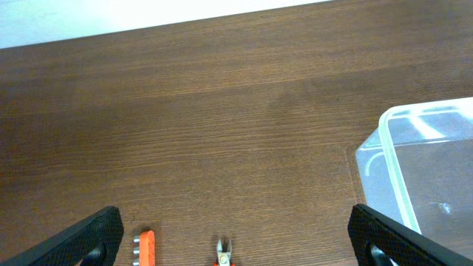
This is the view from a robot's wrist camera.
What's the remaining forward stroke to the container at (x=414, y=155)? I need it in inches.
Approx. 7.3 inches.
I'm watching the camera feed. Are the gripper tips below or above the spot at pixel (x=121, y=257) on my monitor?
Above.
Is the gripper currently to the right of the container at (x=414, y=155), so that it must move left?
No.
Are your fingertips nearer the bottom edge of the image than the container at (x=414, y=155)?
Yes.
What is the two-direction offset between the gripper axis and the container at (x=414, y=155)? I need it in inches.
Right 8.8 inches; down 3.3 inches.
